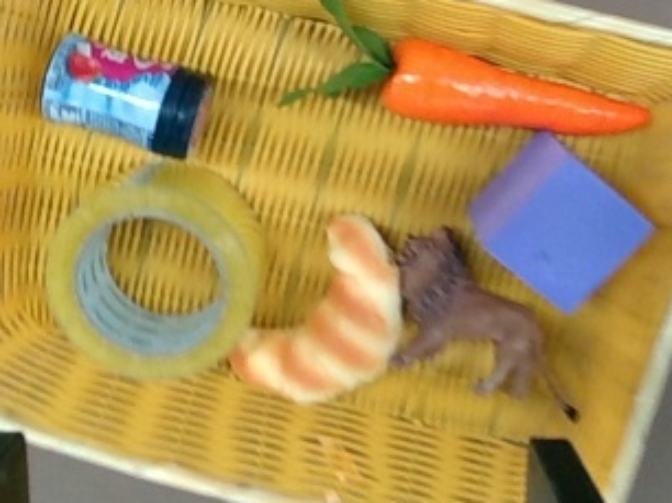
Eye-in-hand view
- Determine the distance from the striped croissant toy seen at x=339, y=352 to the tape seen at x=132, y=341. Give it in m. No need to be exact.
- about 0.11 m
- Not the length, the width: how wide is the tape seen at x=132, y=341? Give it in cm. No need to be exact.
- about 12 cm
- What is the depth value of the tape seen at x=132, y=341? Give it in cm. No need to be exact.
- about 46 cm
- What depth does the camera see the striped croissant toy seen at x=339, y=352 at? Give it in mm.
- about 462 mm
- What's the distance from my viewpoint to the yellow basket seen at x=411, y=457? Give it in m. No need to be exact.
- about 0.49 m
